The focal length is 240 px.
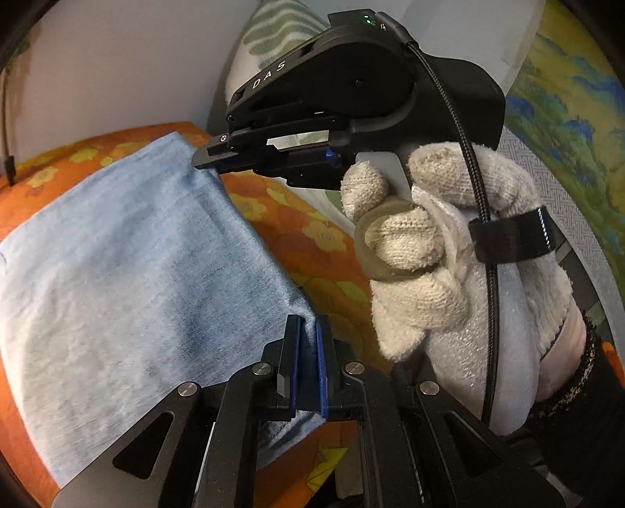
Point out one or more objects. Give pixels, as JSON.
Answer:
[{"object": "black braided cable", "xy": [484, 219]}]

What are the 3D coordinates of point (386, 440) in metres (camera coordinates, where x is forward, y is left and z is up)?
(0.043, -0.019, -0.044)

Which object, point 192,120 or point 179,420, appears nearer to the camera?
point 179,420

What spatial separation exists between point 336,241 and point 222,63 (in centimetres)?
49.1

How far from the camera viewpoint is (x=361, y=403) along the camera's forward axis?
62 mm

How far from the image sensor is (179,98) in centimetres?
38.6

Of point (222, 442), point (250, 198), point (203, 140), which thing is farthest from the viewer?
point (203, 140)

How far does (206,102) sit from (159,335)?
562 millimetres

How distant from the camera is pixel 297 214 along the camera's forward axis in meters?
0.331

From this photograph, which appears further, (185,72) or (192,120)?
(192,120)

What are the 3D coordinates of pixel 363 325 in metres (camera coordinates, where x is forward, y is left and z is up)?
(0.256, -0.062, -0.075)

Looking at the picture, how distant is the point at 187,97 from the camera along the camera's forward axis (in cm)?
40.2

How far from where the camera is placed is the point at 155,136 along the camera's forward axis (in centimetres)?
34.5

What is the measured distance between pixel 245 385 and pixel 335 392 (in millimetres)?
28

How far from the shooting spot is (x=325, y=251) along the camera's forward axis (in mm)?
304

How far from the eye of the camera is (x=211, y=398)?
0.062 metres

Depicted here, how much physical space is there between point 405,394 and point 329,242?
10.45 inches

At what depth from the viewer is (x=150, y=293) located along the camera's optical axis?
0.392 feet
